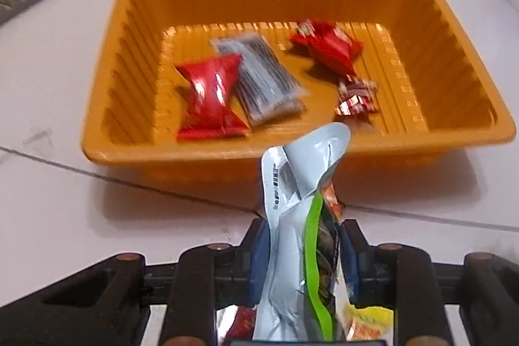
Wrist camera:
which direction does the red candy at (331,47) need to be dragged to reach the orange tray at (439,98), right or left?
right
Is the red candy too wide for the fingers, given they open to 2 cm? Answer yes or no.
yes
